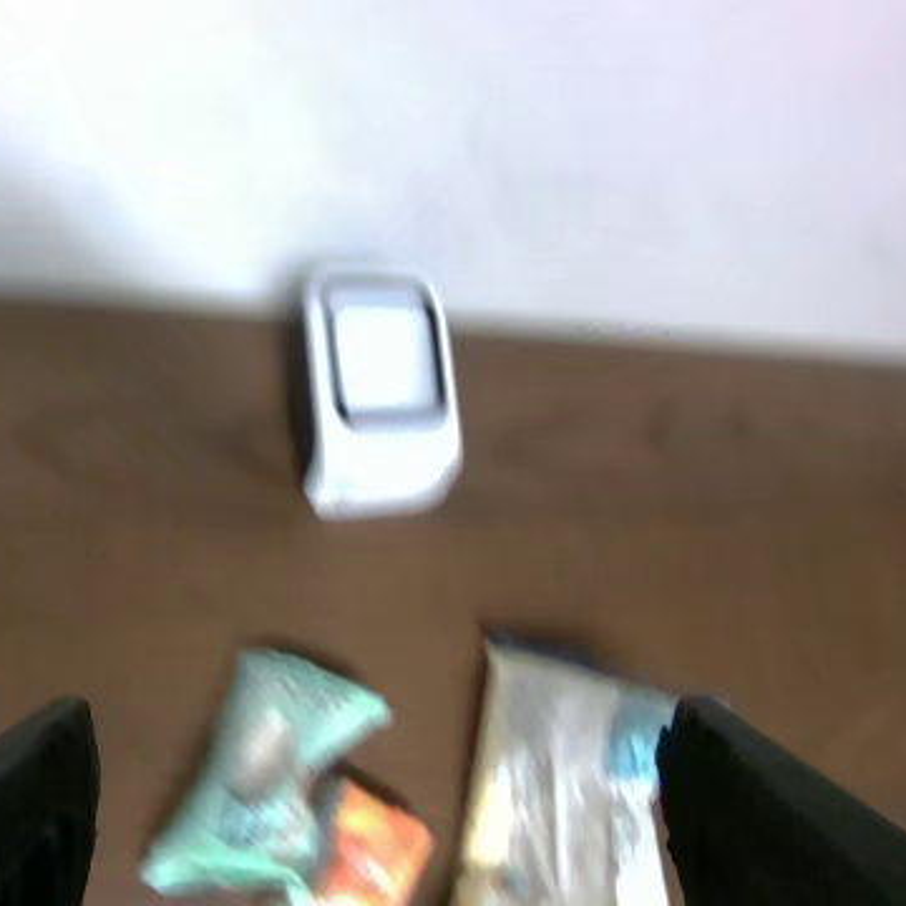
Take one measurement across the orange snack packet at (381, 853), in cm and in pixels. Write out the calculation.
True span ≈ 4.7 cm
Edges: (332, 842), (423, 863)
Apparent span = √((423 - 332)² + (863 - 842)²) = 93 px
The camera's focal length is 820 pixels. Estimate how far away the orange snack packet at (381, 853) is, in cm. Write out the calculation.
Distance from the camera = focal length × true span / apparent span = 820 × 4.7 / 93 = 41.4 cm
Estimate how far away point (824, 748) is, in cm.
54.4
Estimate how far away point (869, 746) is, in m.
0.558
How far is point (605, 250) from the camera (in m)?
0.551
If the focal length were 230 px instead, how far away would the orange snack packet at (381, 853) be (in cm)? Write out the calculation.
Distance from the camera = focal length × true span / apparent span = 230 × 4.7 / 93 = 11.6 cm
